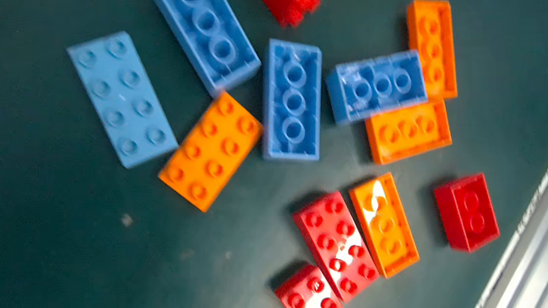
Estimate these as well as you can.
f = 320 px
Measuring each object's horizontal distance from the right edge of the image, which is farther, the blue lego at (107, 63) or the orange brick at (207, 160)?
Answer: the blue lego
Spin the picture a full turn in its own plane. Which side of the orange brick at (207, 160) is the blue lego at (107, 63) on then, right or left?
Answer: left
